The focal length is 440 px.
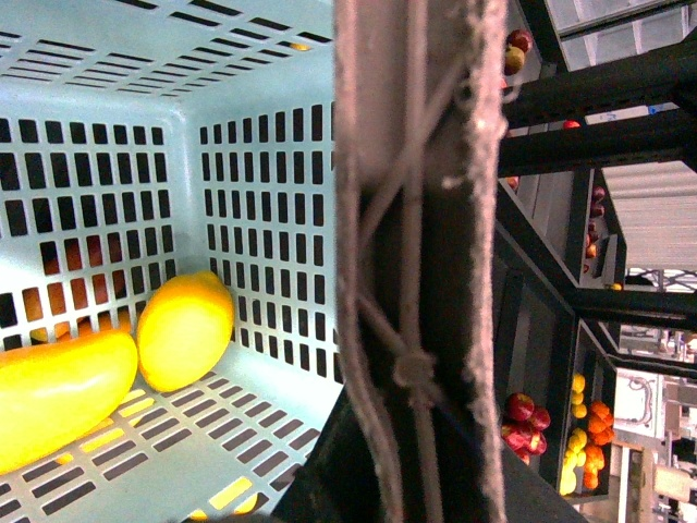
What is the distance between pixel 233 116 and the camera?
11.22 inches

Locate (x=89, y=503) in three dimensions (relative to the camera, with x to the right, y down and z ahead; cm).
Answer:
(-13.1, 12.1, 21.9)

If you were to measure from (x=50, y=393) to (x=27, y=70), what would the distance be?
16.7 cm

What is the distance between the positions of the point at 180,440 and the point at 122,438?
34 millimetres

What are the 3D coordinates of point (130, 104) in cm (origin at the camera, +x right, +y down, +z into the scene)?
(-14.3, -10.7, 28.2)

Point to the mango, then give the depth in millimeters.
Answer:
(54,391), 236 millimeters

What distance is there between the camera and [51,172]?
0.252 meters

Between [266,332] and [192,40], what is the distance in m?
0.193

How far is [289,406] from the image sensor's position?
30.4cm

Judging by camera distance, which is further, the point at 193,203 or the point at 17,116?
the point at 193,203

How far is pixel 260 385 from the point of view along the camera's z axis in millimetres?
316

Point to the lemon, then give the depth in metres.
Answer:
[184,326], 0.293 metres

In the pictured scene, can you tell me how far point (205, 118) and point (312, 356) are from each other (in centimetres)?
18.0

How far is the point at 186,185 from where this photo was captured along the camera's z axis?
1.061ft

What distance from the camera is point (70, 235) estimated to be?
264 mm

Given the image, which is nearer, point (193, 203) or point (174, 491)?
point (174, 491)

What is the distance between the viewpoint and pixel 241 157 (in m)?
0.290

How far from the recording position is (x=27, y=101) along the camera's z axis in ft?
0.776
